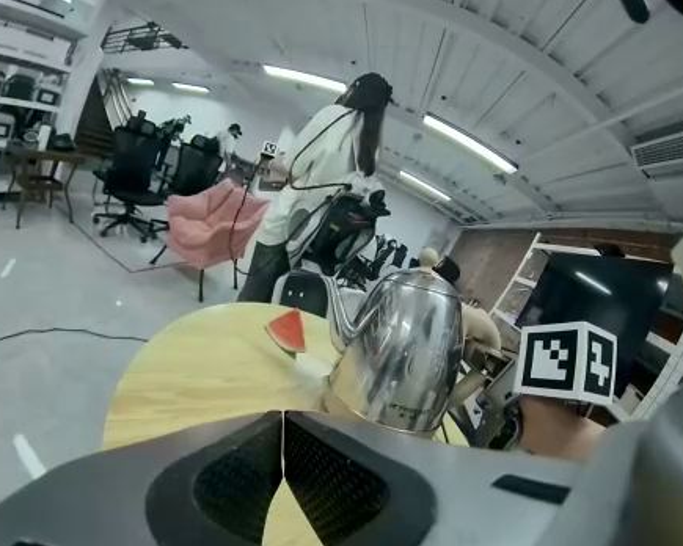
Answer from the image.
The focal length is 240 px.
[request] Please tell me the depth of the kettle seen at [415, 350] as seen from the camera. I need it in centimetres. Roughly is fine.
[reply] 22 cm
[request] Please tell me the depth of the spot at [156, 154] as seen from the camera. I need it in centimetres. Roughly is fine.
[reply] 184 cm
[request] Please tell me the depth of the spot at [244, 333] as seen from the camera. I need it in centimetres. Roughly is fine.
[reply] 36 cm
[request] Please tell me the depth of the spot at [93, 377] as seen from the camera. I need it in centimetres. Roughly is fine.
[reply] 61 cm
[request] Please tell me the depth of the spot at [85, 294] as seen from the camera. I need it in centimetres. Roughly is fine.
[reply] 89 cm
[request] Please tell me the depth of the spot at [90, 363] as seen from the camera. I need it in centimetres. Roughly is fine.
[reply] 64 cm
[request] What's the distance to the spot at [473, 190] from the camera position (centimetres)? Roughly is fine.
[reply] 477 cm
[request] Guess how far the spot at [405, 165] is from the lens. I need it in centimetres. Roughly is fine.
[reply] 515 cm
